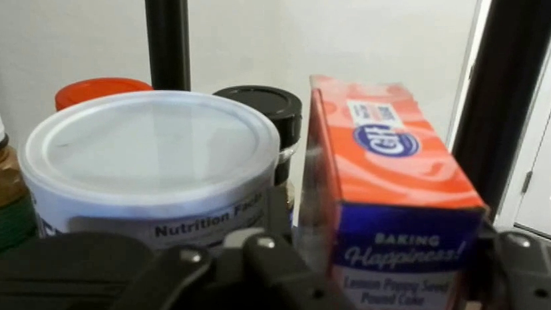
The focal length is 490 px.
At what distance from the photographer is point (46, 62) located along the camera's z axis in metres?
0.443

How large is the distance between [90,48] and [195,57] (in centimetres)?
15.8

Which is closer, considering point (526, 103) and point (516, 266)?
point (516, 266)

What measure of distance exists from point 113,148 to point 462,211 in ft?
0.441

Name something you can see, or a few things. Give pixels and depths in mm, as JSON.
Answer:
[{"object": "box", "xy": [408, 175], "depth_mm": 130}, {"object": "white canister", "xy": [148, 156], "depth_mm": 191}]

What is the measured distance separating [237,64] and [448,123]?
3.345ft

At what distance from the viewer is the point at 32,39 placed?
42.7cm

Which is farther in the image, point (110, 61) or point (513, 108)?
point (110, 61)

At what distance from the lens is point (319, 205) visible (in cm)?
14.6

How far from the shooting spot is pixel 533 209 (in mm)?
2200

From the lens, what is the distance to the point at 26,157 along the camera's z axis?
0.179 m

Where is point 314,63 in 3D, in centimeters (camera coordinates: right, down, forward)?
(6.4, -15.1, 81.2)

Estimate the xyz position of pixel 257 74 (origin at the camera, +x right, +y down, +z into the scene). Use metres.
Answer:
(-0.026, -0.117, 0.710)

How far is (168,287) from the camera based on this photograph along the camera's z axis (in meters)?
0.103

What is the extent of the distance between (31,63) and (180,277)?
39.4cm

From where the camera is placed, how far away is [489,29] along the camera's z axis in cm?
21.4

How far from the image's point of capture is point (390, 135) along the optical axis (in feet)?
0.502

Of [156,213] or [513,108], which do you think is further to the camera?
[513,108]
